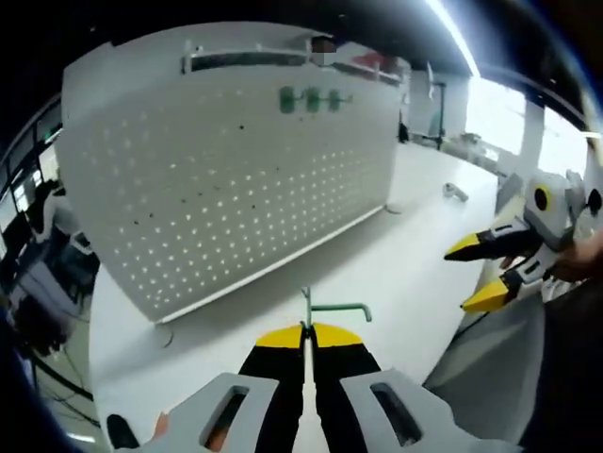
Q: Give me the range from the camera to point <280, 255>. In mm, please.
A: The camera is 411 mm from point <280, 255>.
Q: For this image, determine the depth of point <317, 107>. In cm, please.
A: About 29.6 cm.
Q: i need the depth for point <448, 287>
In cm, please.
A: It's roughly 33.6 cm from the lens.
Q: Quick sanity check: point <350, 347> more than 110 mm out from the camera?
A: no
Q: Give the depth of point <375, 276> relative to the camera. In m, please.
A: The depth is 0.385 m.
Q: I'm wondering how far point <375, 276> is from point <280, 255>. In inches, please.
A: Approximately 7.9 in.
